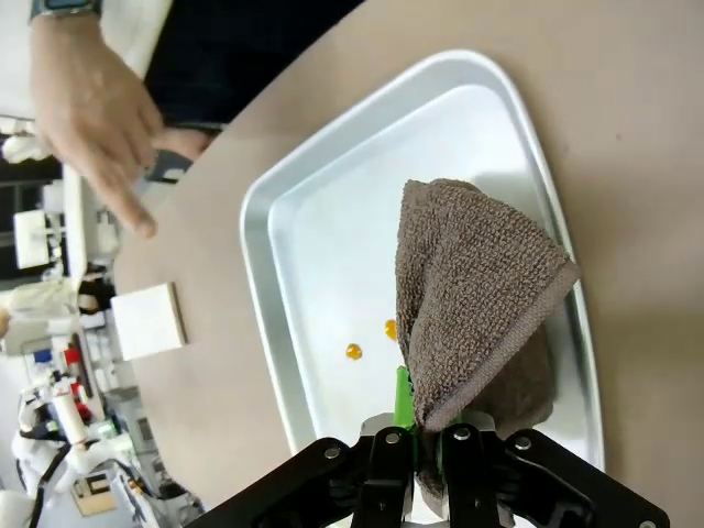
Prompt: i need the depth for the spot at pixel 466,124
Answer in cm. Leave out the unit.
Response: 23.6

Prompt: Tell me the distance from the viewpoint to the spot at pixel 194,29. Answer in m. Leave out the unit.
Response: 0.384

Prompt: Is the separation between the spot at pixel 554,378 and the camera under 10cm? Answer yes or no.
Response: no

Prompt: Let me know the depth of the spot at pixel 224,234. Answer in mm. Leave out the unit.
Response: 468

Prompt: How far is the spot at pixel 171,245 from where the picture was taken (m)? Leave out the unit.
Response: 0.605

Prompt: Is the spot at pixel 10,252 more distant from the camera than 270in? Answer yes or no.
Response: no

